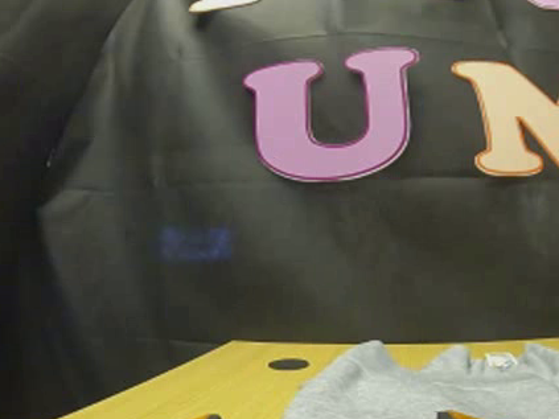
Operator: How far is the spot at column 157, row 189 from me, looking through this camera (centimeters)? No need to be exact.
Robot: 79 centimeters
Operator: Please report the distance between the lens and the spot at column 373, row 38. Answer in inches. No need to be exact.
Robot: 31 inches
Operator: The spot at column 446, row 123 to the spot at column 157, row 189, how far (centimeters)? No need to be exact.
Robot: 55 centimeters
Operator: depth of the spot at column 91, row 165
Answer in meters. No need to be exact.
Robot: 0.80 meters
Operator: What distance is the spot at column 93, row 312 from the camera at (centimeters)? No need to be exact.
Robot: 73 centimeters
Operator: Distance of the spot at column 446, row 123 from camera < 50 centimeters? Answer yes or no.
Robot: no
